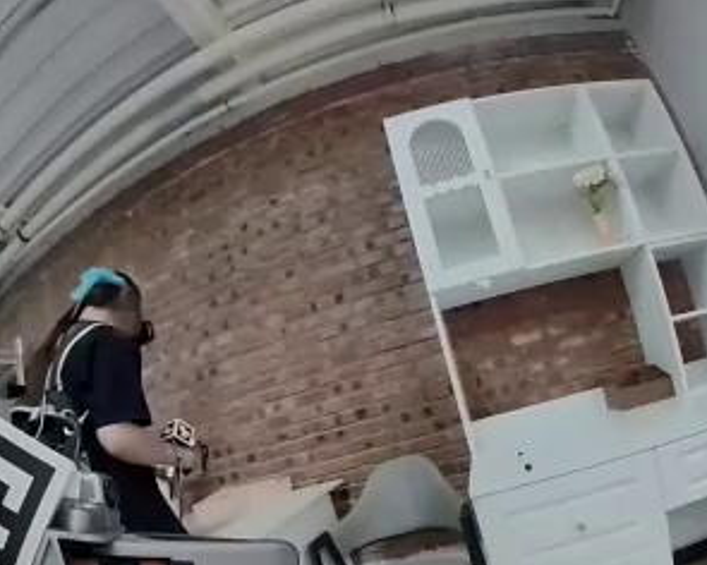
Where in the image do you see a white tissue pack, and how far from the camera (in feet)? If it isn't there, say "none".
none
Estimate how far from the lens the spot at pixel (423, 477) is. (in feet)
Looks like 3.6 ft.
